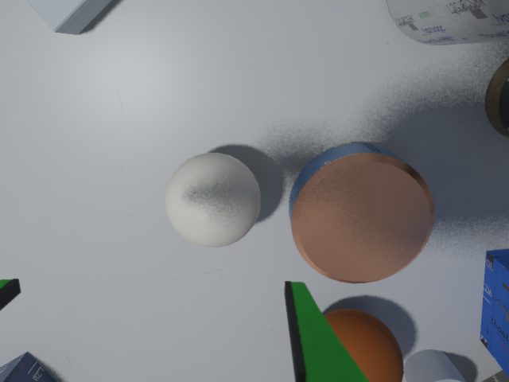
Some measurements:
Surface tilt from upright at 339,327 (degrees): 10
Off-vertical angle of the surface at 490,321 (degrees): 0
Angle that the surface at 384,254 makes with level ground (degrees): 0
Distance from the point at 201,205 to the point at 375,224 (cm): 10
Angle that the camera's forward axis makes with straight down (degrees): 19
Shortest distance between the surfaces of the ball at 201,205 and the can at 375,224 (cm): 2
